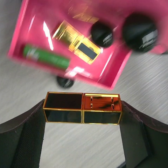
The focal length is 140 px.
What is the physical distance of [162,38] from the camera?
122mm

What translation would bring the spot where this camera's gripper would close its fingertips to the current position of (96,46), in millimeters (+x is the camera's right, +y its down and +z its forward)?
(18, -78, 66)

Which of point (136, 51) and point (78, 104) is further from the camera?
point (78, 104)

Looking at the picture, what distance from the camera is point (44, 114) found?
0.411 feet

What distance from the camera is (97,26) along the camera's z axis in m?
0.143

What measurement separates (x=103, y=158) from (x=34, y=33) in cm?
32.9

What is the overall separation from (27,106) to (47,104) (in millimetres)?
128

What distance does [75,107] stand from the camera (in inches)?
4.90

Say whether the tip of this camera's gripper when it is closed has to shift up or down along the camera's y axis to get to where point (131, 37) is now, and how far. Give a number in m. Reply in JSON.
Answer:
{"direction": "up", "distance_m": 0.052}

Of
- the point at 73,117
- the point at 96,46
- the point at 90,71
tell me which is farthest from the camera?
the point at 90,71

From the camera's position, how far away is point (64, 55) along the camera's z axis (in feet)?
0.751

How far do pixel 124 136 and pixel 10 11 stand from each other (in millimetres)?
215

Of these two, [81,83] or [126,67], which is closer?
[81,83]

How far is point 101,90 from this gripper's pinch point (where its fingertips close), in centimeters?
14.1

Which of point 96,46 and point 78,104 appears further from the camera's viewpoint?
point 96,46

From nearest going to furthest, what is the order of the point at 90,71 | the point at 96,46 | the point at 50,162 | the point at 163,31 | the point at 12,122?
the point at 12,122 → the point at 163,31 → the point at 96,46 → the point at 90,71 → the point at 50,162

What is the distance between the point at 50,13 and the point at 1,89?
0.450 feet

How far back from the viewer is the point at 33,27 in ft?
0.668

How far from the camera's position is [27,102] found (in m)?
0.237

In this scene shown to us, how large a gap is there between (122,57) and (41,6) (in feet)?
0.484

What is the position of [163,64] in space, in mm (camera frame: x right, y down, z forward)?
(197, -49, 331)

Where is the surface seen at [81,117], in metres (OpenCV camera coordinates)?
(-0.002, 0.031, 0.128)

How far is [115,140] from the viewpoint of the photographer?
1.132 ft

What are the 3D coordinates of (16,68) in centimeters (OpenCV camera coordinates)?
(-10.6, -2.4, 21.6)

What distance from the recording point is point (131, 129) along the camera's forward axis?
4.02 inches

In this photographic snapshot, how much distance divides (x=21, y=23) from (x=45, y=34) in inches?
1.82

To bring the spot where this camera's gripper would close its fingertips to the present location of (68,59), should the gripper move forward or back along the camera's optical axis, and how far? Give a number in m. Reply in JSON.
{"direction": "forward", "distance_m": 0.068}
